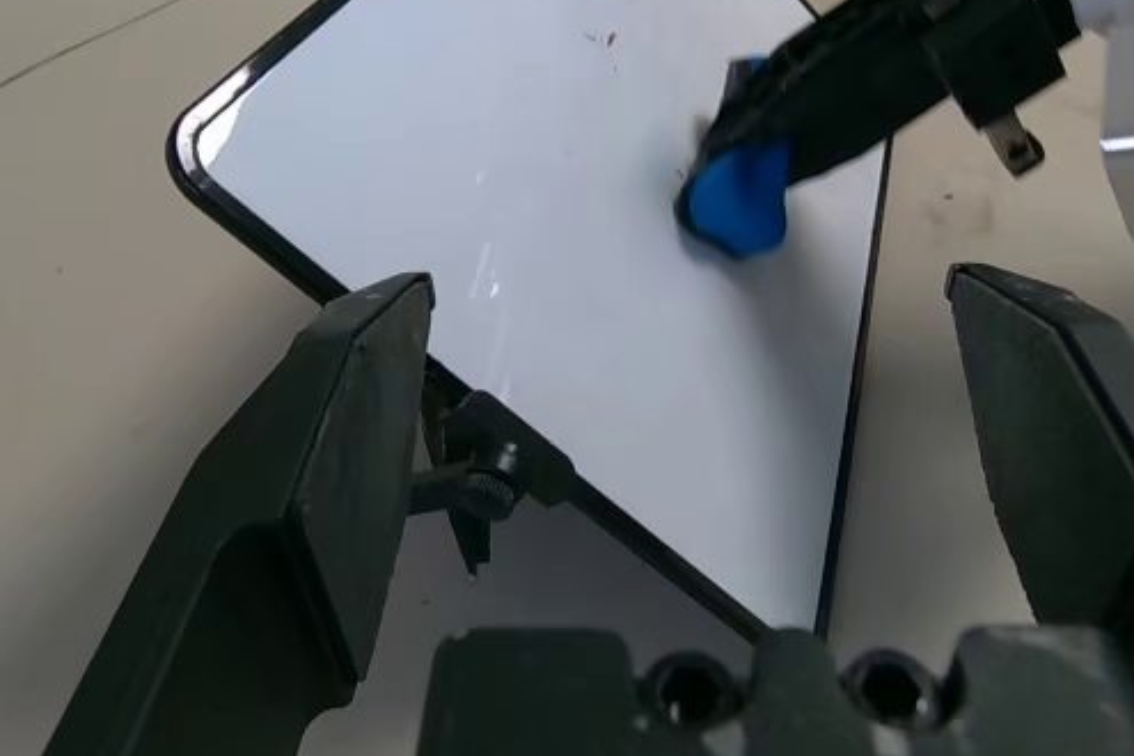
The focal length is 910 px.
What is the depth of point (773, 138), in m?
0.291
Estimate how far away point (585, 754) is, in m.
0.054
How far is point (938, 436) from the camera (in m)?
0.301
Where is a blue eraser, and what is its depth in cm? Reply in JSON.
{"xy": [731, 205], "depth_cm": 28.8}
